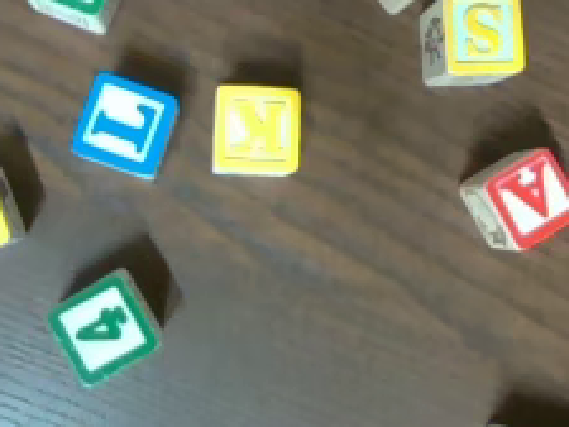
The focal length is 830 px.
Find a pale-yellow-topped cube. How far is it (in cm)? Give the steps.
Location: (256, 112)
Opposite edges: (256, 87), (256, 175)
Size in the image = 175 - 87 = 88 px
Real size: about 3.1 cm
Depth = focal length * real size / size in the image = 830 * 3.1 / 88 = 29.2 cm
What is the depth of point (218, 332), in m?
0.319
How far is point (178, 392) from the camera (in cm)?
31.7
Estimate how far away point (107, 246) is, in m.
0.316
